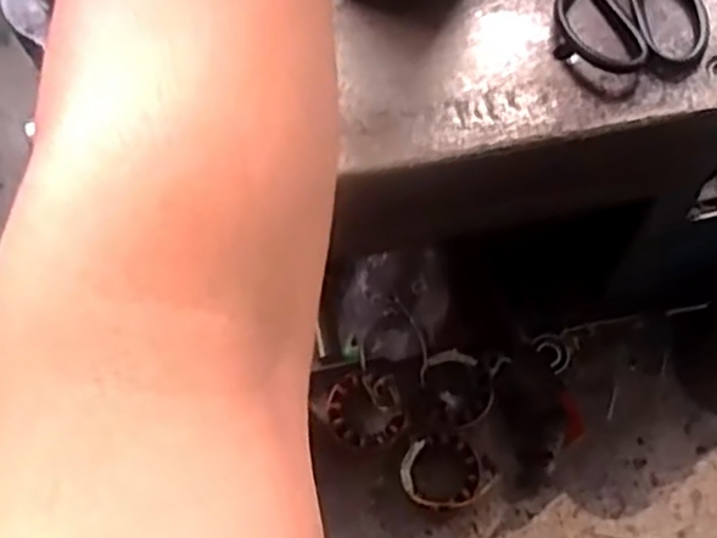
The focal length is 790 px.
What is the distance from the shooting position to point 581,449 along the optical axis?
0.839 metres

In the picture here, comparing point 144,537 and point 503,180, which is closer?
point 144,537

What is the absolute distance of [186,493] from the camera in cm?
16.7

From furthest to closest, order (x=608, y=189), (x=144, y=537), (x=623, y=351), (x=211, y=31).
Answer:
(x=623, y=351) > (x=608, y=189) > (x=211, y=31) > (x=144, y=537)

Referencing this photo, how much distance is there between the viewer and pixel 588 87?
1.662 ft

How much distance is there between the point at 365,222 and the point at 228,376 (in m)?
0.620

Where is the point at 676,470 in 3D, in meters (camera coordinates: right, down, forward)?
(0.340, 0.216, 0.829)

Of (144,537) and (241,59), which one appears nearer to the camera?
(144,537)

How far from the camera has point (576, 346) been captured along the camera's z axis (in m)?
0.875

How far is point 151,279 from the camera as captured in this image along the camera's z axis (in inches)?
6.84

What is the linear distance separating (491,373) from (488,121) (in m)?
0.429

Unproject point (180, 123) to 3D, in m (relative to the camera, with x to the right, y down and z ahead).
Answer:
(-0.041, -0.033, 0.185)

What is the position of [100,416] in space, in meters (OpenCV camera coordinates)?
(-0.053, 0.030, 0.166)

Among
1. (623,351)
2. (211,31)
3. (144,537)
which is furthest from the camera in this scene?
(623,351)

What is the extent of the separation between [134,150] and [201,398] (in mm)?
57

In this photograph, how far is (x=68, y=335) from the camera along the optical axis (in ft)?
0.550

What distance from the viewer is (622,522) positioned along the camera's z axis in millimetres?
814

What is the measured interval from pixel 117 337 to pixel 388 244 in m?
0.650

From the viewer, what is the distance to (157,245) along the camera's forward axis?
17.5 cm

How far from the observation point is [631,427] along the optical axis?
853mm

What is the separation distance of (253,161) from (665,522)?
76.6 centimetres

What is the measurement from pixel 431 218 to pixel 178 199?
644 mm

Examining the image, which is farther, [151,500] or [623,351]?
[623,351]
